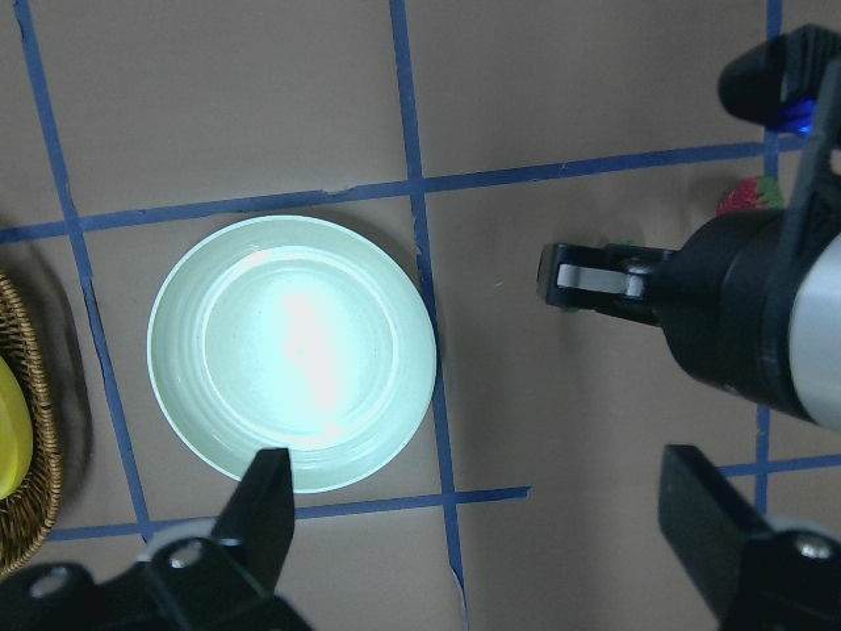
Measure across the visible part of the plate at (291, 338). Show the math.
True size ~ 19.7 cm
Opposite edges: (150, 322), (433, 382)
Apparent size = sqrt((433 - 150)**2 + (382 - 322)**2) = 289 px
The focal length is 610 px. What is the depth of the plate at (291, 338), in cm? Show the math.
Distance from the camera = focal length * true size / apparent size = 610 * 19.7 / 289 = 41.6 cm
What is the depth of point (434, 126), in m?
0.408
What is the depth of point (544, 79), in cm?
40.1
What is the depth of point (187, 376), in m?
0.435
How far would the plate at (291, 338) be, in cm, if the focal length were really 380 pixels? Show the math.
Distance from the camera = focal length * true size / apparent size = 380 * 19.7 / 289 = 25.9 cm
